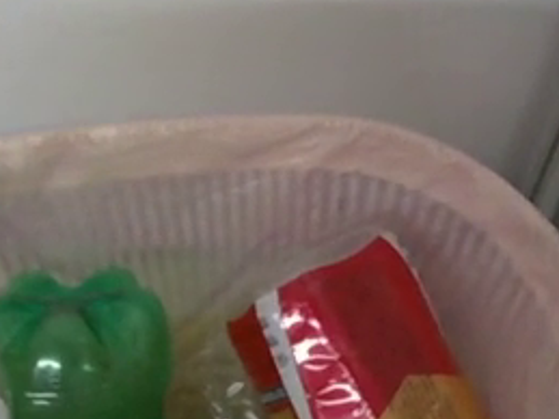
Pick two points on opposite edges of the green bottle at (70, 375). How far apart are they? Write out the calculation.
Physical size: about 4.8 cm
Edge pixels: (5, 392), (172, 349)
Apparent size = sqrt((172 - 5)^2 + (392 - 349)^2) = 172 px
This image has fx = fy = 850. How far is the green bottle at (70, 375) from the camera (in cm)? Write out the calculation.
Depth = focal length * physical size / apparent size = 850 * 4.8 / 172 = 23.7 cm
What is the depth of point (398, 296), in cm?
25.7
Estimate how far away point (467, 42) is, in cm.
51.6
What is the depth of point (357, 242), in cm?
28.1
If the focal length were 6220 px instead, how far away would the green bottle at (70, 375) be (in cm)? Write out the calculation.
Depth = focal length * physical size / apparent size = 6220 * 4.8 / 172 = 173.6 cm
